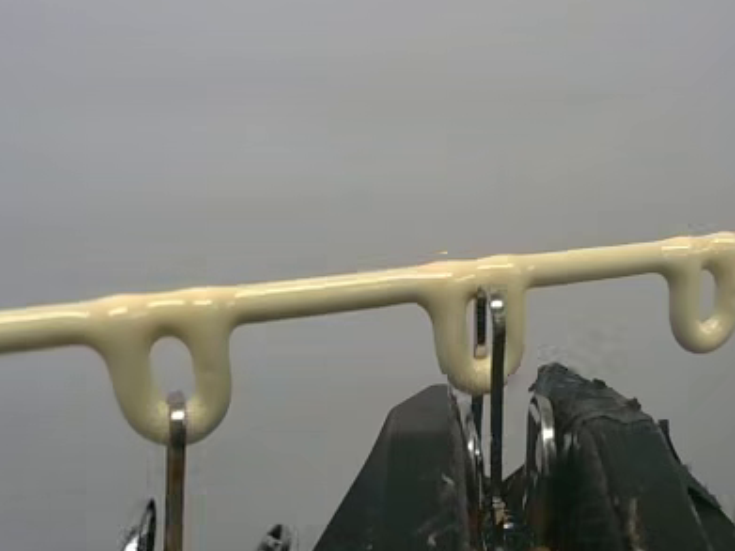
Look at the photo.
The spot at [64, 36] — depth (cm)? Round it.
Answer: 60 centimetres.
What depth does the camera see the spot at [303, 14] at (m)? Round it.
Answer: 0.63 metres.
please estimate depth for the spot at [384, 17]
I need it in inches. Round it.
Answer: 25 inches.
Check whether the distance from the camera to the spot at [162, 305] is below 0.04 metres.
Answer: No.
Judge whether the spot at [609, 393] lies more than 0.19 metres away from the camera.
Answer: No.
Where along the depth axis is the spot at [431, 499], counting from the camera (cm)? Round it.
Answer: 7 centimetres.
